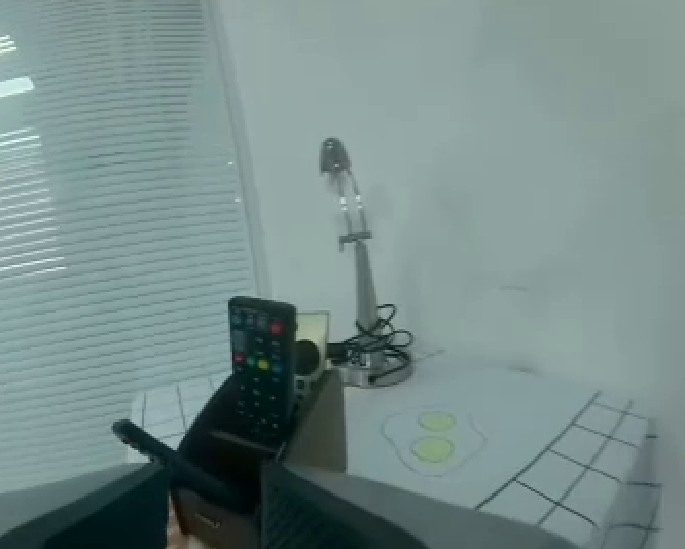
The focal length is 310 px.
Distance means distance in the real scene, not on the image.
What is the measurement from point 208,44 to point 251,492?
91.9cm

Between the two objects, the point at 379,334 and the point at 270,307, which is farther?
the point at 379,334

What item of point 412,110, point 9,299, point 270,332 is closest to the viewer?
point 270,332

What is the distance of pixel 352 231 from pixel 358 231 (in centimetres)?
1.1

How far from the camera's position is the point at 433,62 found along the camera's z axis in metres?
0.583

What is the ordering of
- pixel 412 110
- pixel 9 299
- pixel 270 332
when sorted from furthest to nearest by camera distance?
pixel 412 110 > pixel 9 299 > pixel 270 332

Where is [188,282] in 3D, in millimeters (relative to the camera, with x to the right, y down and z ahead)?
(-328, 13, 617)

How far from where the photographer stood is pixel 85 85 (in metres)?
0.488

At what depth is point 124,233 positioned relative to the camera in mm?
541

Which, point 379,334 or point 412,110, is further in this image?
point 412,110

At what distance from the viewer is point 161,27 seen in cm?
59.1

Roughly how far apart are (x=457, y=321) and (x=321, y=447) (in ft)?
1.553

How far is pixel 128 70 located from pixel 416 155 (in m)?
0.666

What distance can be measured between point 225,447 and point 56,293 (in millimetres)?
534

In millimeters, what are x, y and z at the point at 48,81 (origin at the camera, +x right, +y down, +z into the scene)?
(-594, -476, 436)

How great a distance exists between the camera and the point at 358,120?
0.792 m

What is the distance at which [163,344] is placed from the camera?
0.574m

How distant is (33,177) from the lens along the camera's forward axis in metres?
0.423

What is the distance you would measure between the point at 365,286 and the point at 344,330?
26.0 cm

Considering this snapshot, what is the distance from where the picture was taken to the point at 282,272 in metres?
0.710

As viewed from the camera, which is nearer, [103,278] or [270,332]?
[270,332]

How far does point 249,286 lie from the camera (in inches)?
27.47

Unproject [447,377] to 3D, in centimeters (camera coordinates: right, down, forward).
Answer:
(18.3, 16.7, 53.5)
